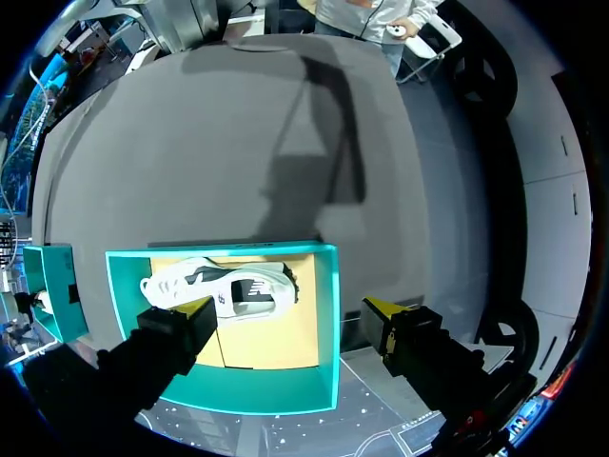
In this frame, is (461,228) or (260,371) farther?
(461,228)

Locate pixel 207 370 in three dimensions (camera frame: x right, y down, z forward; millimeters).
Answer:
(-203, 322, 336)

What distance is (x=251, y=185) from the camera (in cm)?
38.1

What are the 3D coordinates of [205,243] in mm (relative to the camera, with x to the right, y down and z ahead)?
(-184, 30, 370)

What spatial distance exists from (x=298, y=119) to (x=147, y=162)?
369 millimetres

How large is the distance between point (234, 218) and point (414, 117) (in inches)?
65.34

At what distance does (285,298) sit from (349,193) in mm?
241

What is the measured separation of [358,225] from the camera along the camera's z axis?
1.300ft

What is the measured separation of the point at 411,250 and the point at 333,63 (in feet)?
1.719

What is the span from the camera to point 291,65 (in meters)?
0.395

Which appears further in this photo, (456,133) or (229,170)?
(456,133)

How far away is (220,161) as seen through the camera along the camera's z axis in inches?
14.83

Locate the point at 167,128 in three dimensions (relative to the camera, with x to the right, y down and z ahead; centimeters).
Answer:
(-31.3, -24.0, 36.7)

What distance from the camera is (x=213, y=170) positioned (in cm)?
37.5

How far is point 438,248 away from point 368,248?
49.33 inches

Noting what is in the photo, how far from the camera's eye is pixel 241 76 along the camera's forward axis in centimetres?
38.4

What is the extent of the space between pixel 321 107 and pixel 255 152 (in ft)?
0.608

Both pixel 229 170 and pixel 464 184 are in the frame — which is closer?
pixel 229 170

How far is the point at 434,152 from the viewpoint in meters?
1.276

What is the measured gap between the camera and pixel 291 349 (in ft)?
1.222

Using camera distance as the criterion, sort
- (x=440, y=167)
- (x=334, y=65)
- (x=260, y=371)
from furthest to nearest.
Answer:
(x=440, y=167)
(x=334, y=65)
(x=260, y=371)

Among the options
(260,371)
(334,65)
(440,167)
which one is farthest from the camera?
(440,167)

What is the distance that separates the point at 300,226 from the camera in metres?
0.386
